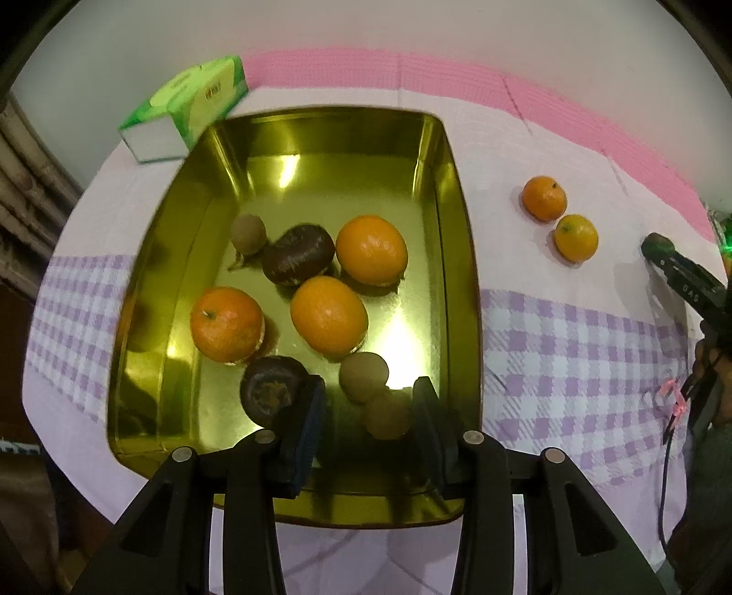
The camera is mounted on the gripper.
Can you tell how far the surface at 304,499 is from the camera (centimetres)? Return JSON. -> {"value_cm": 11.7}
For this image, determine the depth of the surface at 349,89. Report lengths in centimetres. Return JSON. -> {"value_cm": 24.5}
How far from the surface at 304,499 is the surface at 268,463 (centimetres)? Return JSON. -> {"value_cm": 7.3}
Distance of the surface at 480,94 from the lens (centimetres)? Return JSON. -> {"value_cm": 25.5}
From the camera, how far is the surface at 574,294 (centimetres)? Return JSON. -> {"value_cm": 16.7}
